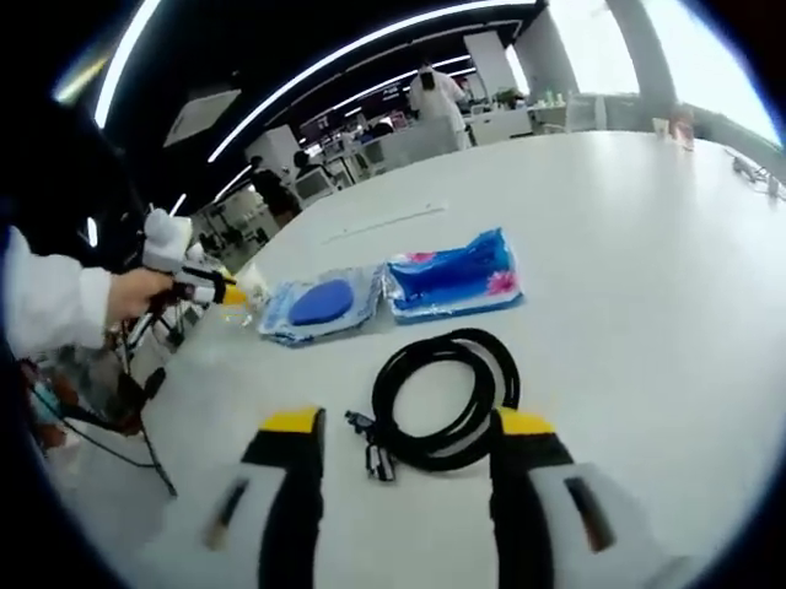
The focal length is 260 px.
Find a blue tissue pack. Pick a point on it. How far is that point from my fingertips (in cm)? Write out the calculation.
Where the fingertips would meet: at (425, 403), depth ≈ 12.8 cm
Blue tissue pack: at (473, 279), depth ≈ 25.5 cm
Forward = object depth - fingertip depth = 25.5 - 12.8 = 12.7 cm
Right of the fingertips ≈ 5.9 cm
Down from the fingertips ≈ -7.5 cm
Total distance = √(forward² + right² + down²) = √(12.7² + 5.9² + (-7.5)²) = 15.9 cm
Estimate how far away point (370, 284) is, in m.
0.305
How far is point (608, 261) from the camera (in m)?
0.200
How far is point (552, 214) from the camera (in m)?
0.302
